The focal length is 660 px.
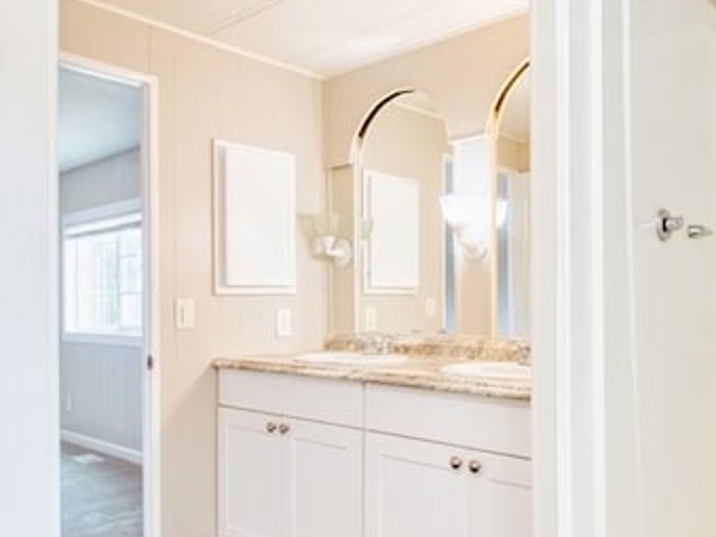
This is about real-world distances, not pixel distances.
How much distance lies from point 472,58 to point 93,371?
3978mm

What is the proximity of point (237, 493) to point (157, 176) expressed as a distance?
1278 mm

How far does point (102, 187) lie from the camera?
211 inches

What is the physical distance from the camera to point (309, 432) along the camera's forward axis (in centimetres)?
236

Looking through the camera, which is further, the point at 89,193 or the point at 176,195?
the point at 89,193

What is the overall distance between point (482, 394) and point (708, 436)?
0.63m

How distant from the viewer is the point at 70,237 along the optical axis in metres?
5.77

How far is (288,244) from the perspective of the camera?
3051mm

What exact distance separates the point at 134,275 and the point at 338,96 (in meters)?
2.68

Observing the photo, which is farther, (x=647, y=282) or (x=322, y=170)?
(x=322, y=170)

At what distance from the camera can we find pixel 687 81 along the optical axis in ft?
5.20

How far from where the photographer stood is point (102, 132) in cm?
450

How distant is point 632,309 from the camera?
1322 mm

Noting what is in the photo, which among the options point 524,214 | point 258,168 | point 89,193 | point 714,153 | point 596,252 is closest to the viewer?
point 596,252

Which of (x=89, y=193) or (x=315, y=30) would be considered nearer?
(x=315, y=30)

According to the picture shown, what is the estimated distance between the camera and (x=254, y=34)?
2.77m

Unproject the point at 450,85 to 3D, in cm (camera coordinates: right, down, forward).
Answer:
(38, -73, 266)

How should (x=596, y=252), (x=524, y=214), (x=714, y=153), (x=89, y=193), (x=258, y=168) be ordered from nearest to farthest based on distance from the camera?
(x=596, y=252) → (x=714, y=153) → (x=524, y=214) → (x=258, y=168) → (x=89, y=193)

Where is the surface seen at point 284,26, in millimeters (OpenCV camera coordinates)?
(-271, -934, 2678)

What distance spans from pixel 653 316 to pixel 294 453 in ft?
4.79

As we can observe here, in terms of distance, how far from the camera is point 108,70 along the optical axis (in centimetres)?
259

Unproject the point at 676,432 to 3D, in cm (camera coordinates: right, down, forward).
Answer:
(77, 40, 149)

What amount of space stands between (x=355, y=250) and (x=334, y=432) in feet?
3.27
